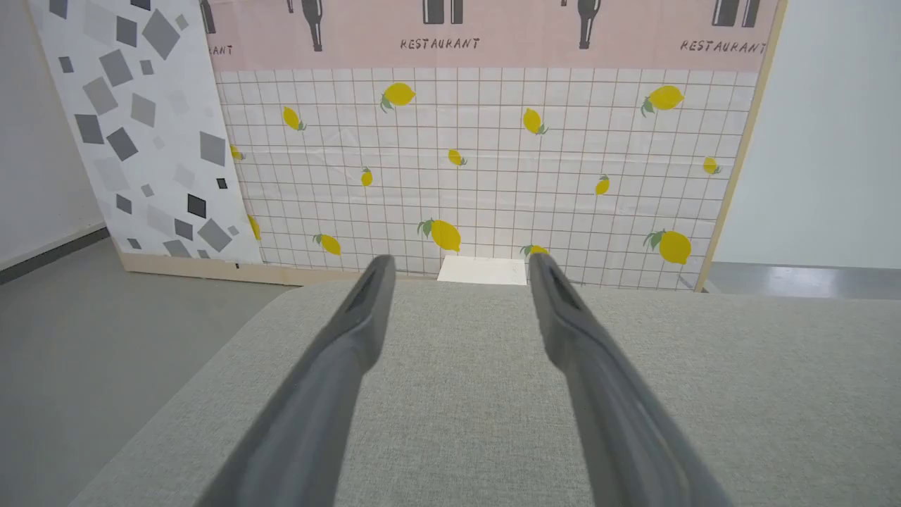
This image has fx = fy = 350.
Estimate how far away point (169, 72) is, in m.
0.857
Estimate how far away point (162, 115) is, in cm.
91.0
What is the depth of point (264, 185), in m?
0.962
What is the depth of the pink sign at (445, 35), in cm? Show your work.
Real size: about 123.5 cm
Endpoints: (208, 35), (768, 35)
Apparent size = 768 - 208 = 560 px
Distance from the camera = focal length * real size / apparent size = 350 * 123.5 / 560 = 77.2 cm
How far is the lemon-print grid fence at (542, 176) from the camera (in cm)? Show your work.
Real size: about 123.8 cm
Endpoints: (237, 168), (727, 181)
Apparent size = sqrt((727 - 237)^2 + (181 - 168)^2) = 490 px
Distance from the camera = focal length * real size / apparent size = 350 * 123.8 / 490 = 88.4 cm
